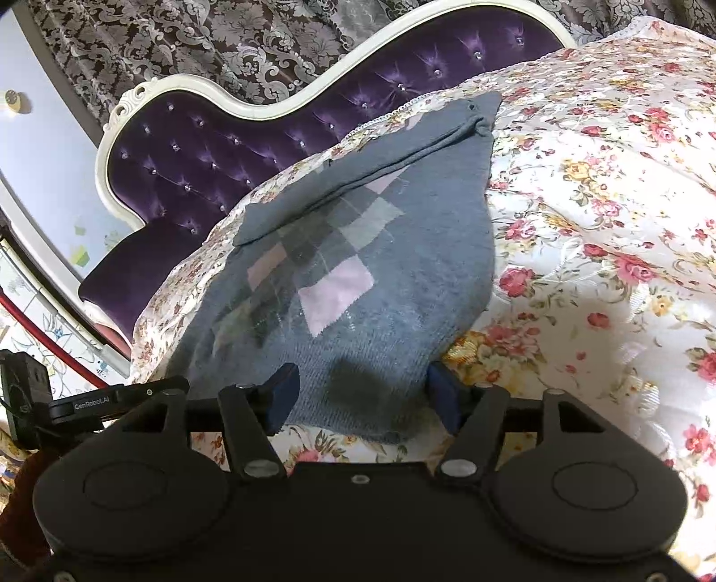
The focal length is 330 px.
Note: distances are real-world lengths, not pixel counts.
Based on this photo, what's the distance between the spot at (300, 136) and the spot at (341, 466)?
Approximately 0.812 meters

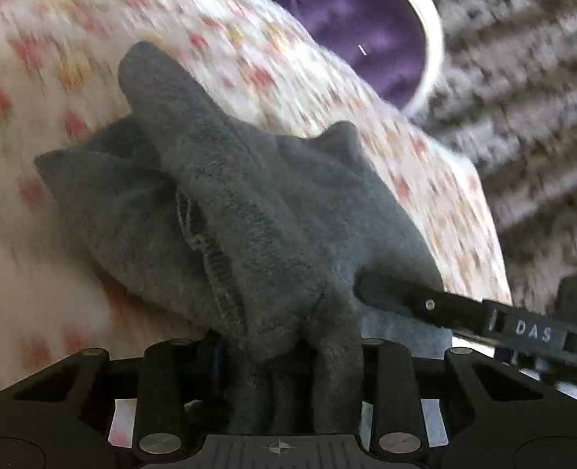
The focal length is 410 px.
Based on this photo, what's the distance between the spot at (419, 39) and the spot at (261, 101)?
Approximately 0.433 meters

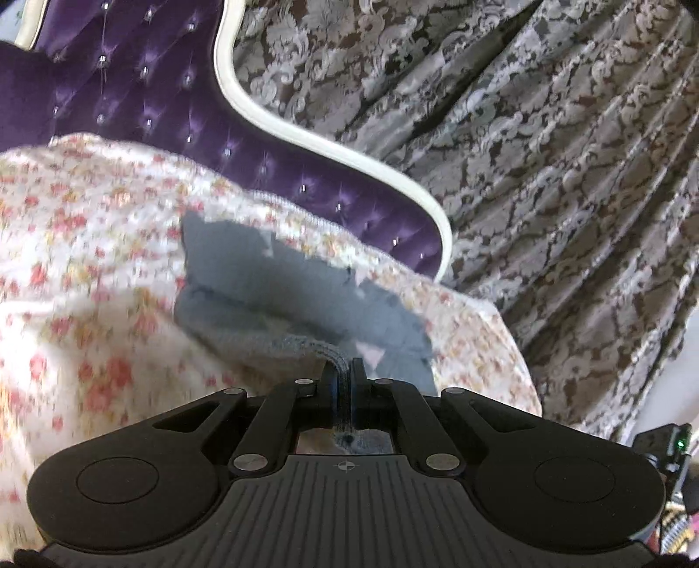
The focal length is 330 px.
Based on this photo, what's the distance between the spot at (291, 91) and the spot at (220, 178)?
Approximately 0.262 meters

